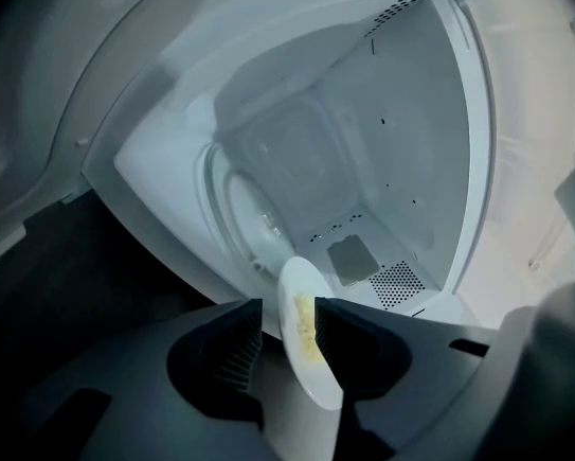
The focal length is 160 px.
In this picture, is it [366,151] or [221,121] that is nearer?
[221,121]

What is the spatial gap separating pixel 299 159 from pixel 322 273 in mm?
225

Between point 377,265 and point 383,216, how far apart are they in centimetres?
10.2

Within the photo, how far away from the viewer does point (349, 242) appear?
31.9 centimetres

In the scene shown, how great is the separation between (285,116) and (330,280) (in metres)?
0.306

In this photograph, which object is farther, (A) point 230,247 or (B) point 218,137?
(B) point 218,137

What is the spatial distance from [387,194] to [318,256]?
0.595ft

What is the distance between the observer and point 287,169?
302mm

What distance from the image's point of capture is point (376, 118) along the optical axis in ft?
0.529

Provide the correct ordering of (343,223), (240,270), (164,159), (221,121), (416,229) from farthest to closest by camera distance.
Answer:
(343,223) → (416,229) → (221,121) → (240,270) → (164,159)

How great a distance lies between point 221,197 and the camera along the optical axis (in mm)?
135

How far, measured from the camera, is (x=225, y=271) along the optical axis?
0.111m

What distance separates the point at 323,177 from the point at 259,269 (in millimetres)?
249

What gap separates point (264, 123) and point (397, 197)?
25.5 centimetres

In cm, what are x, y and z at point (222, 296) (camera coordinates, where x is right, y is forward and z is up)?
(-5.1, 11.9, -5.2)

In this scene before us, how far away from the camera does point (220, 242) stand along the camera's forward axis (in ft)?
0.381

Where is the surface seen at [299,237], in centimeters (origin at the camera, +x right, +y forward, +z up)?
(2.8, 39.0, -1.8)

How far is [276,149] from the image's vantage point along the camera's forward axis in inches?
10.98

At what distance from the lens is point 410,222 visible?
0.668 ft

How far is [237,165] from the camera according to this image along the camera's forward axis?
21.9 cm

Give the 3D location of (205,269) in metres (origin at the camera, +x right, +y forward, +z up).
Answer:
(-0.056, 0.102, -0.027)

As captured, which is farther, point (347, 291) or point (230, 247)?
point (347, 291)

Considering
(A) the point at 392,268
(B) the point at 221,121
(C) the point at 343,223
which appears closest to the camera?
(B) the point at 221,121
